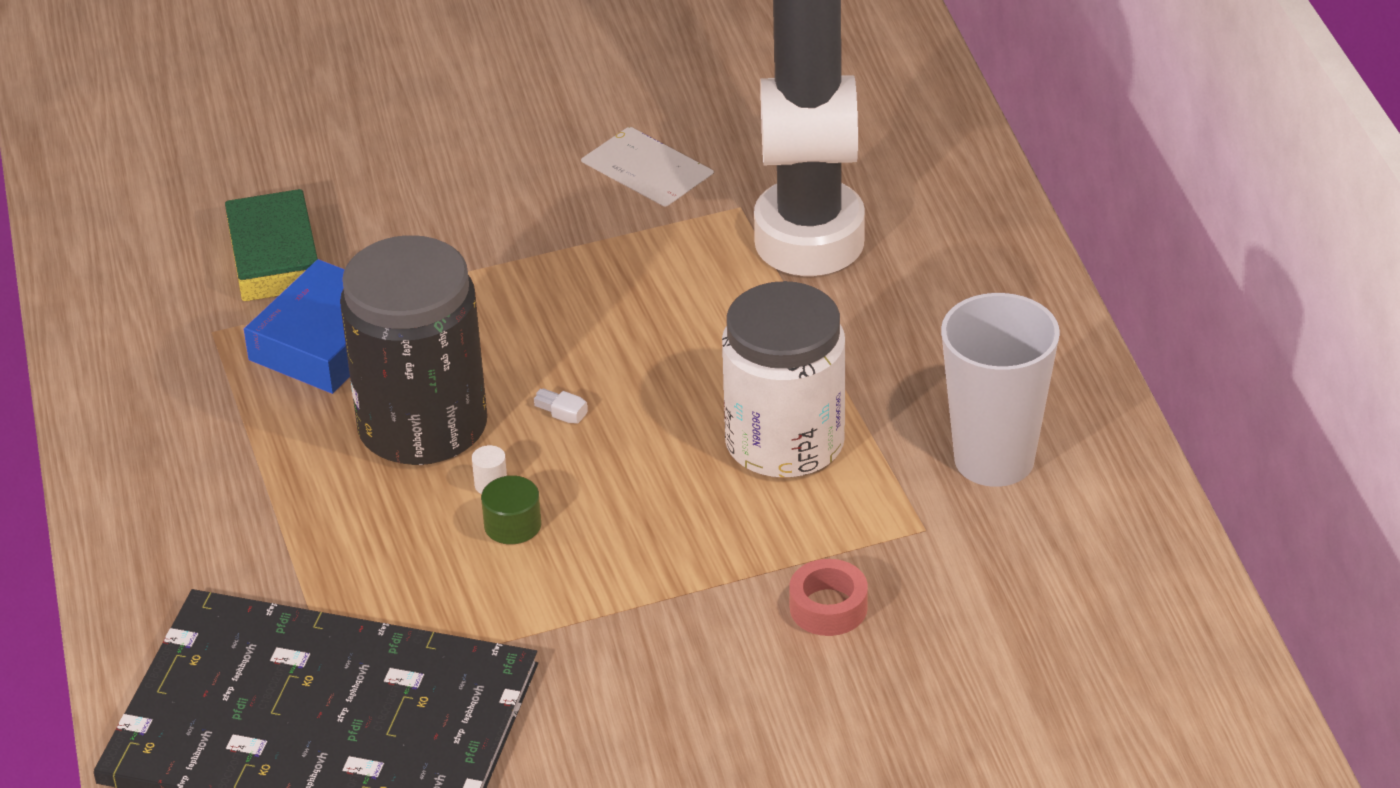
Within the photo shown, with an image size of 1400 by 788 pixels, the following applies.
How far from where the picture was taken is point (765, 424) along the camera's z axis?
79.40 inches

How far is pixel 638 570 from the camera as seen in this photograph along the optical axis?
1.993 m

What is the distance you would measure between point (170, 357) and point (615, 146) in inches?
14.84

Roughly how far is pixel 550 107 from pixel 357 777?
67.9 centimetres

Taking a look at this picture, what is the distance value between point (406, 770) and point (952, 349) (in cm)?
43.2

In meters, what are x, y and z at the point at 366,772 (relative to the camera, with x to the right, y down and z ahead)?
(-0.197, 0.224, 1.858)

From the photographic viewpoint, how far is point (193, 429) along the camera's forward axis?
6.908ft

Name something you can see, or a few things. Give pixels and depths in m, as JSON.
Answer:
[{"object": "cup", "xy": [997, 383], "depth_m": 1.970}, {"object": "cylinder", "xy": [511, 509], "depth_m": 1.998}]

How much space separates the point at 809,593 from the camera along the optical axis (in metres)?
1.972

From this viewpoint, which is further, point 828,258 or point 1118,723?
point 828,258

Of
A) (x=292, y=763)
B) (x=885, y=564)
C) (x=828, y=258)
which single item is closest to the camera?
(x=292, y=763)

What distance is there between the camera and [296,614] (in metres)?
1.957

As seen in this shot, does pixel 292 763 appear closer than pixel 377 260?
Yes

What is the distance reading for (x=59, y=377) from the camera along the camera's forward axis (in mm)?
2149

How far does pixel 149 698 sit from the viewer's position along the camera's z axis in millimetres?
1908

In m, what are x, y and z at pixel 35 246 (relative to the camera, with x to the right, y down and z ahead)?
(-0.476, -0.106, 2.256)

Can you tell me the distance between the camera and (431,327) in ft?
6.547

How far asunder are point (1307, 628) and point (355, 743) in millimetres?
778
